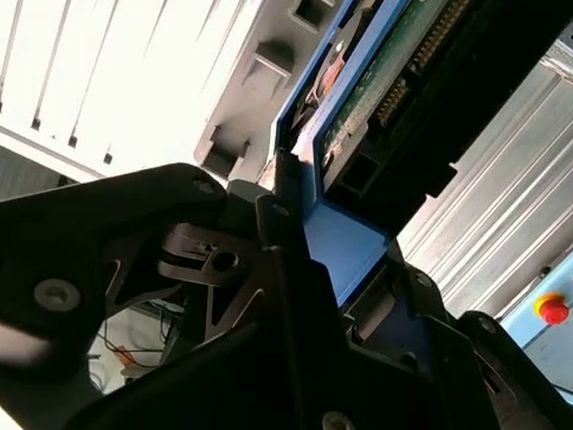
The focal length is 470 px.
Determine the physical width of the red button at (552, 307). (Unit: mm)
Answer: 34 millimetres.
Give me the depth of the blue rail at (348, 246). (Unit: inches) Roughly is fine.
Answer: 5 inches.
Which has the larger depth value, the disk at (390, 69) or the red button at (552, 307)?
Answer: The red button.
